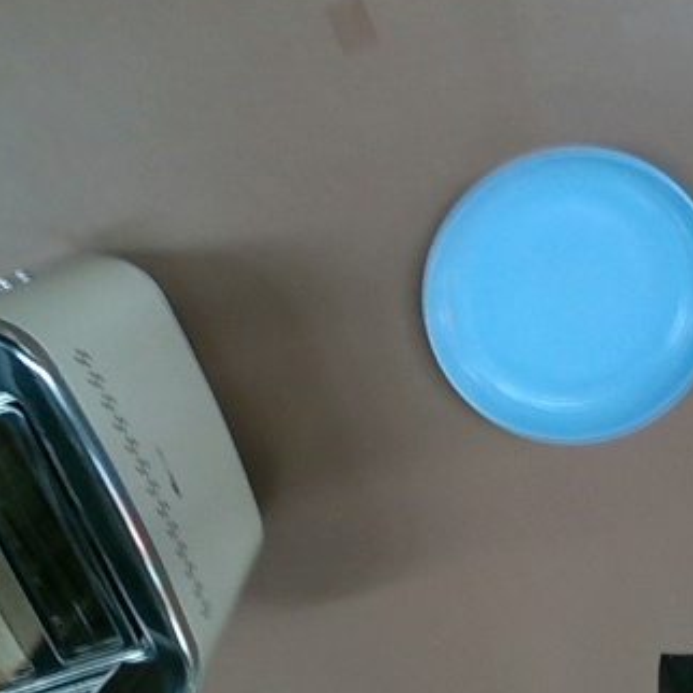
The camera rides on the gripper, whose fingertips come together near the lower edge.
Is the toaster seen at (44, 407) leftward or rightward of the gripper? Answer: Left, I think.
Is the blue plate seen at (575, 283) leftward or rightward of the gripper? Answer: Right, I think.
Am I supposed to move up or down in my camera frame to point at the blue plate seen at (575, 283)? Answer: It has to go up to point at the blue plate seen at (575, 283).
